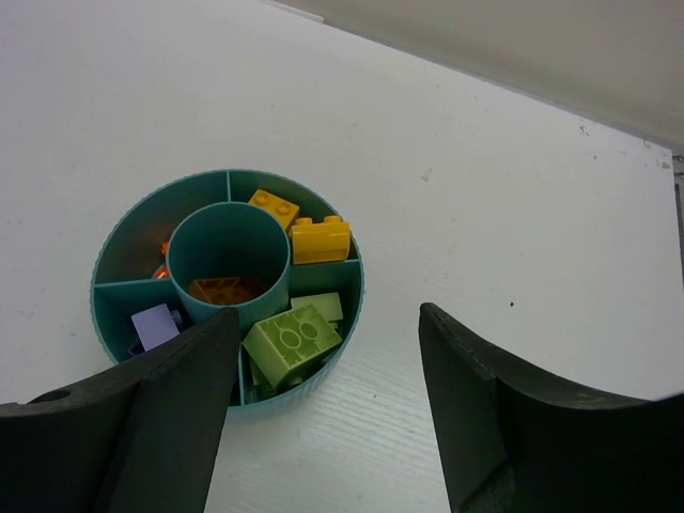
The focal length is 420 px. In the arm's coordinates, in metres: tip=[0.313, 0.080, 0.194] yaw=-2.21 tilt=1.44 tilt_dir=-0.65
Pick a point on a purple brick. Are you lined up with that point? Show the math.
Purple brick: pixel (155, 326)
Going straight down, the gripper lands at: (314, 378)
Error right in the picture ≈ -0.087 m
Error up in the picture ≈ 0.028 m
Picture right, in the arm's axes = (cos(yaw), sin(yaw)) = (cos(-2.21), sin(-2.21)) = (-0.597, -0.803)
Picture up, in the arm's axes = (-sin(yaw), cos(yaw)) = (0.803, -0.597)
Move = error right · picture right + error up · picture up = -0.087 · (-0.597, -0.803) + 0.028 · (0.803, -0.597) = (0.074, 0.053) m
New position = tip + move = (0.313, 0.080) + (0.074, 0.053) = (0.387, 0.133) m
Distance to move = √(0.074² + 0.053²) = 0.091 m
Lined up (within 0.02 m)? 0.091 ≥ 0.02, so no
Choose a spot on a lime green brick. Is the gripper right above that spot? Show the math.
Lime green brick: pixel (291, 341)
Going straight down, the gripper lands at: (314, 378)
Error right in the picture ≈ -0.013 m
Error up in the picture ≈ 0.022 m
Picture right, in the arm's axes = (cos(yaw), sin(yaw)) = (cos(-2.21), sin(-2.21)) = (-0.597, -0.803)
Picture up, in the arm's axes = (-sin(yaw), cos(yaw)) = (0.803, -0.597)
Move = error right · picture right + error up · picture up = -0.013 · (-0.597, -0.803) + 0.022 · (0.803, -0.597) = (0.025, -0.003) m
New position = tip + move = (0.313, 0.080) + (0.025, -0.003) = (0.338, 0.077) m
Distance to move = √(0.025² + (-0.003)²) = 0.025 m
Lined up (within 0.02 m)? 0.025 ≥ 0.02, so no
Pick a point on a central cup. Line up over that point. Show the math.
Central cup: pixel (224, 239)
Going straight down, the gripper lands at: (314, 378)
Error right in the picture ≈ -0.056 m
Error up in the picture ≈ 0.080 m
Picture right, in the arm's axes = (cos(yaw), sin(yaw)) = (cos(-2.21), sin(-2.21)) = (-0.597, -0.803)
Picture up, in the arm's axes = (-sin(yaw), cos(yaw)) = (0.803, -0.597)
Move = error right · picture right + error up · picture up = -0.056 · (-0.597, -0.803) + 0.080 · (0.803, -0.597) = (0.098, -0.003) m
New position = tip + move = (0.313, 0.080) + (0.098, -0.003) = (0.411, 0.077) m
Distance to move = √(0.098² + (-0.003)²) = 0.098 m
Already lined up (within 0.02 m)? 0.098 ≥ 0.02, so no
